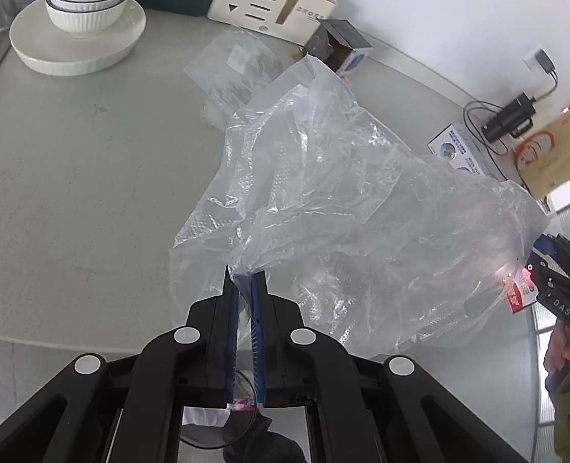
- From the camera's point of view, is the spot at (271, 369) or the spot at (59, 131) farther away?
- the spot at (59, 131)
- Which of the spot at (117, 346) and the spot at (101, 124) is at the greater distance from the camera?
- the spot at (101, 124)
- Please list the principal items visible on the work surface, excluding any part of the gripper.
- The surface holds crumpled translucent plastic, white round dishware, some small boxes and a dark device with a cable.
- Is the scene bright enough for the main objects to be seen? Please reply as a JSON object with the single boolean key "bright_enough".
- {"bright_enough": true}
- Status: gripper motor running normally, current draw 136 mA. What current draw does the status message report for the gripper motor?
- The status message reports a current draw of 136 mA.
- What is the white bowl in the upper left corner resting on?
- The white bowl is resting on a white plate or shallow dish.
